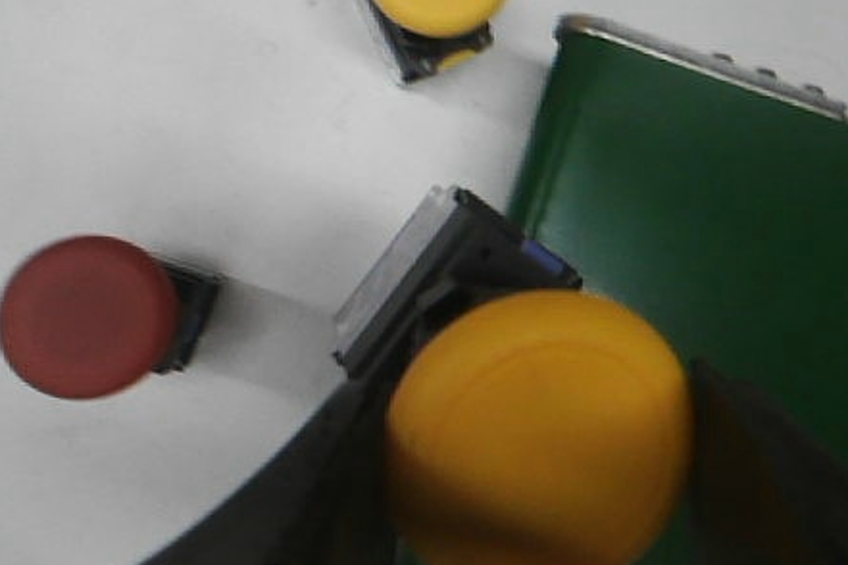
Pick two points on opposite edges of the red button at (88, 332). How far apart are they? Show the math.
Real size ≈ 3.6 cm
Opposite edges: (88, 237), (88, 396)
Size in pixels = 396 - 237 = 159 px
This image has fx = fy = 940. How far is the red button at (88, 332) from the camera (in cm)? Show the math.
Depth = focal length · real size / size in pixels = 940 · 3.6 / 159 = 21.3 cm
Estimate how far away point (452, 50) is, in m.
0.273
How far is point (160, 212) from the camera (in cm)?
29.3
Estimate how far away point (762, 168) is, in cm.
25.6
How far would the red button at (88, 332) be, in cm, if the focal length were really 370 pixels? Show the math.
Depth = focal length · real size / size in pixels = 370 · 3.6 / 159 = 8.4 cm
